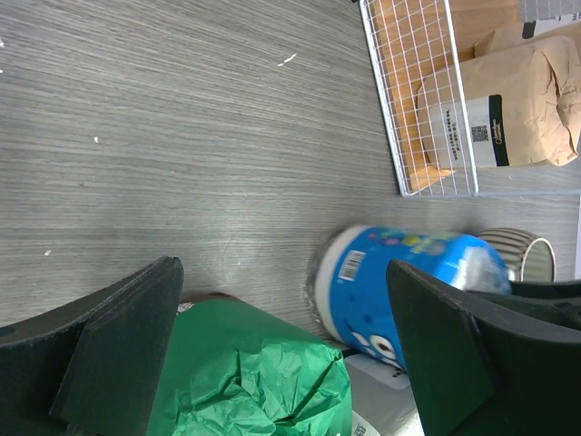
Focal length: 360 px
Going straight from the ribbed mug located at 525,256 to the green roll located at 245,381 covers fourteen inches.
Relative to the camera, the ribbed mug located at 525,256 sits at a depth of fifteen inches.
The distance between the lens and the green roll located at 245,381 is six inches.
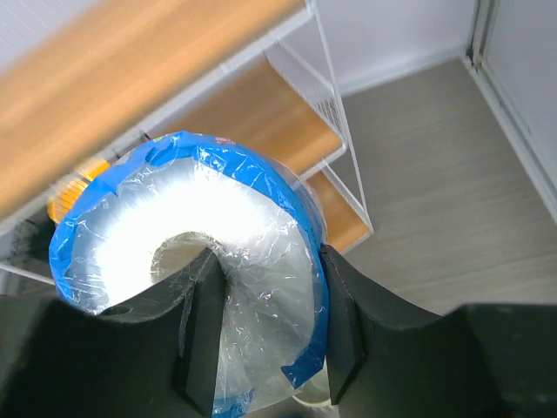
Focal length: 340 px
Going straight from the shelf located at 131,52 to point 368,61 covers twenty-two inches.
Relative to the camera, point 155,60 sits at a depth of ten inches.
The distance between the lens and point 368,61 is twenty-seven inches.
